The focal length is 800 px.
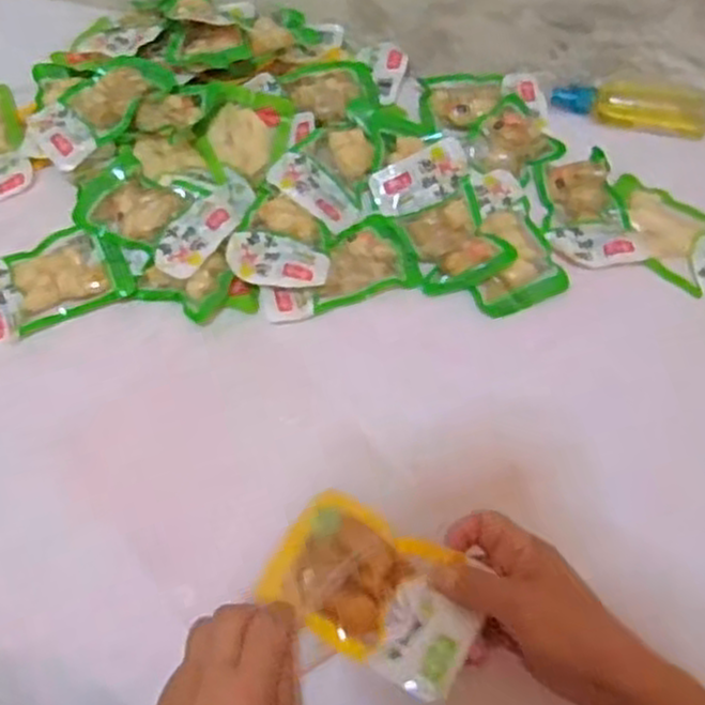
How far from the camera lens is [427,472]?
0.56 meters

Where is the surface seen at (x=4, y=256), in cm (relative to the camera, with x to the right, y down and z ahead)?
(-28.2, -7.8, 64.3)

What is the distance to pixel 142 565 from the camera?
531mm

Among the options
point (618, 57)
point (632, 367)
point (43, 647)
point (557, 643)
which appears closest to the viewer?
point (557, 643)

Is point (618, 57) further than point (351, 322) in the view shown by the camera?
Yes

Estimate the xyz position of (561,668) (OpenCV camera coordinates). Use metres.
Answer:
(0.110, 0.167, 0.428)

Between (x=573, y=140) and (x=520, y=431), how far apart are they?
30.8 cm

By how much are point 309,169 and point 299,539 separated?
32.4 cm

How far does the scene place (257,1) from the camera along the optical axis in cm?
77.6

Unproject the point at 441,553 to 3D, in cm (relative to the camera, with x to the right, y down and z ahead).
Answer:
(5.2, 11.7, 46.9)

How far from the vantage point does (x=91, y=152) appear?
2.207 feet

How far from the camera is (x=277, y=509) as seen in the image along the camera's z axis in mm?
540

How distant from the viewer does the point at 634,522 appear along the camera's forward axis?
21.75 inches

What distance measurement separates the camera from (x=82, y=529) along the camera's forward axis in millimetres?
540

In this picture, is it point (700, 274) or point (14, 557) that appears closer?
point (14, 557)

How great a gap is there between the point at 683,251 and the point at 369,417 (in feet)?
0.99

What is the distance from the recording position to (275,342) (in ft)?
2.00

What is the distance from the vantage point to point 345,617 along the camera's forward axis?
47.3 centimetres

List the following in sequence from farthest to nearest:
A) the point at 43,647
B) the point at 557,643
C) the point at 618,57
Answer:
1. the point at 618,57
2. the point at 43,647
3. the point at 557,643

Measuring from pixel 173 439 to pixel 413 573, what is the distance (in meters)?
0.19

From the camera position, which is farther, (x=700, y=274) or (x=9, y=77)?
(x=9, y=77)

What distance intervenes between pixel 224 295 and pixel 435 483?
0.22 meters

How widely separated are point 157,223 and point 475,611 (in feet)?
1.23
